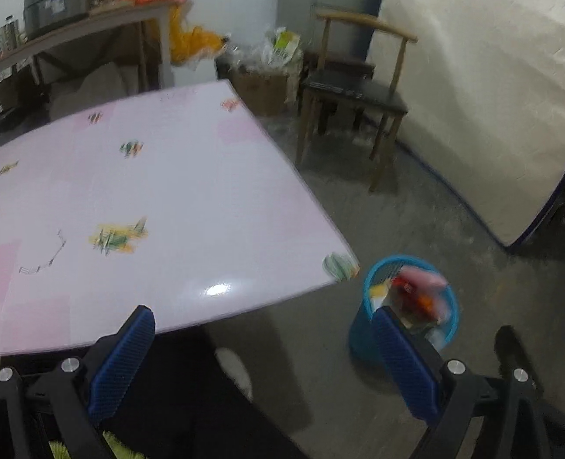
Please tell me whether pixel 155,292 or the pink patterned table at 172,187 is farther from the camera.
The pink patterned table at 172,187
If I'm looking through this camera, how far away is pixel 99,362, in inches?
Approximately 2.5 in
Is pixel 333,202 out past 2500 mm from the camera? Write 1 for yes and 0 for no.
0
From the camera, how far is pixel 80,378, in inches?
Approximately 2.1 in
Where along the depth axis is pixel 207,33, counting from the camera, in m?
Approximately 1.421 m
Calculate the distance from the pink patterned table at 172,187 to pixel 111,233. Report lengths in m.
Approximately 0.093 m
